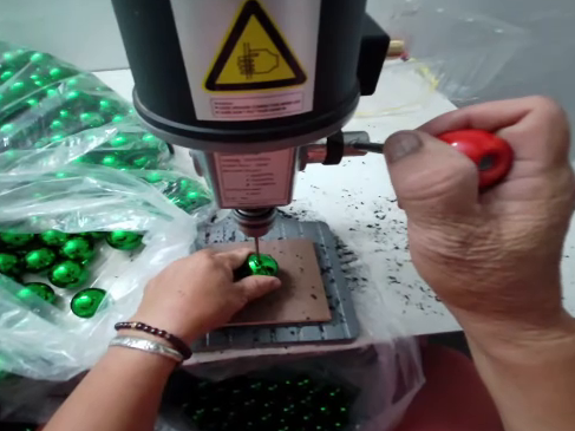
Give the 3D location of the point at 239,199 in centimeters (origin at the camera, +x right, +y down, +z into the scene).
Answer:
(-2.7, -1.2, 20.2)

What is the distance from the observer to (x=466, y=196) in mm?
127

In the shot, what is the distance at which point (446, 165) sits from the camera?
0.125 m

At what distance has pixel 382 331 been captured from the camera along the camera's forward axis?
1.129 ft

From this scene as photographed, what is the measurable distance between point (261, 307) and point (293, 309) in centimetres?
2.9

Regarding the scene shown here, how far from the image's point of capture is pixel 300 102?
12.1cm

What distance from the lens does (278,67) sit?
4.25 inches

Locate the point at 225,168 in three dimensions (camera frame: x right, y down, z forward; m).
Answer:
(-0.030, -0.030, 0.176)

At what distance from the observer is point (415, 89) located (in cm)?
68.8

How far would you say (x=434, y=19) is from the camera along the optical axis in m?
0.705

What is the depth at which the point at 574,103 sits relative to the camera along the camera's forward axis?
3.748 ft

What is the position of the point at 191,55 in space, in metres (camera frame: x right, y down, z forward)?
(-0.028, -0.061, 0.103)

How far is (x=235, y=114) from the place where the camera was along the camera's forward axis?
0.118 meters
